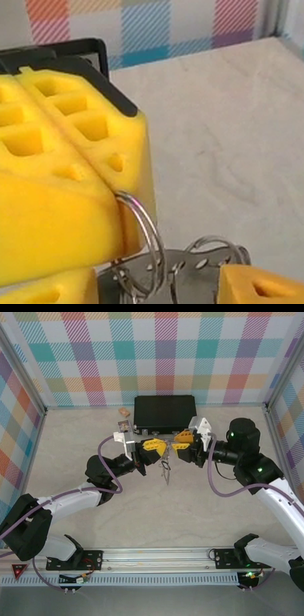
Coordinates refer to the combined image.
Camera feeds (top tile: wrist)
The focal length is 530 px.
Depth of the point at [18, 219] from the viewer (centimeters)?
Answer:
11.7
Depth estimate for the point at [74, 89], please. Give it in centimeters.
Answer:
14.7
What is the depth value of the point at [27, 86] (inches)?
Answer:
5.7
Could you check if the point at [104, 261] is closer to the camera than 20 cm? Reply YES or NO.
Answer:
YES.
